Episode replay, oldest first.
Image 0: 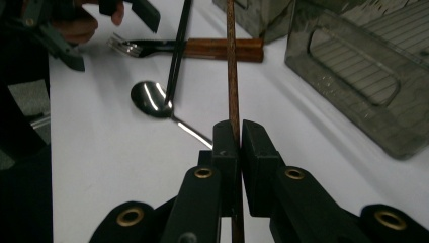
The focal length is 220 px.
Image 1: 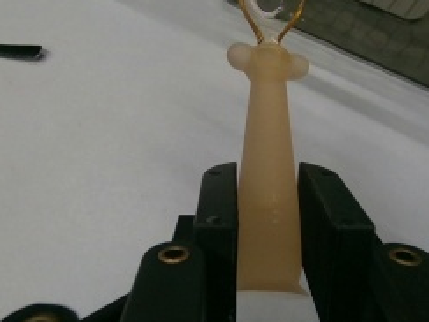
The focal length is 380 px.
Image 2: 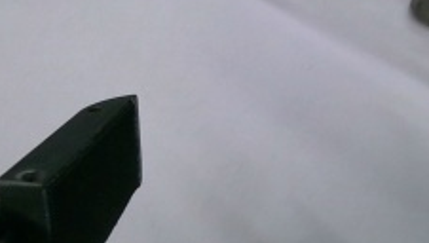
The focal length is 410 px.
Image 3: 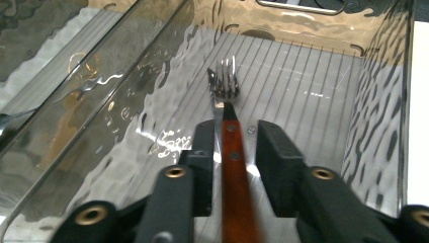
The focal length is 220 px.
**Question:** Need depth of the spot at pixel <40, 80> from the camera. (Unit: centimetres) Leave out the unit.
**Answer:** 25.5

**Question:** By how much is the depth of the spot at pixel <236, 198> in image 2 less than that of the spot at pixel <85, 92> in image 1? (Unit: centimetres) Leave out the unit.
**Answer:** 4.8

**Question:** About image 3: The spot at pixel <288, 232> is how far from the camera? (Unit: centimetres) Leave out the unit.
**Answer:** 14.4

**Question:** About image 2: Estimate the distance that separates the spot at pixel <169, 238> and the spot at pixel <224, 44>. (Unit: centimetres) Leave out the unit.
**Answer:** 9.5

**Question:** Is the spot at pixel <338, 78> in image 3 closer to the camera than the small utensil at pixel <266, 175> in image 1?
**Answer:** No.

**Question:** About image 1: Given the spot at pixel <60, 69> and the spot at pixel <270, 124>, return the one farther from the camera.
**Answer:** spot at pixel <60, 69>

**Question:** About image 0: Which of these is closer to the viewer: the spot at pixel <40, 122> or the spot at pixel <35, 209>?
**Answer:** spot at pixel <35, 209>

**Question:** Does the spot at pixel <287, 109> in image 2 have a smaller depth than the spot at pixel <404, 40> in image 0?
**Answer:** Yes.

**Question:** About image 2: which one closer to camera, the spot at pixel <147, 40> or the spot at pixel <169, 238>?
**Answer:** spot at pixel <169, 238>

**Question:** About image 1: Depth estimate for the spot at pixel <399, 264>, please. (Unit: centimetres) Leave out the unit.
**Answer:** 6.4

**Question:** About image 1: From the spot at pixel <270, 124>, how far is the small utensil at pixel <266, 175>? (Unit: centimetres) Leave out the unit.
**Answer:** 2.0

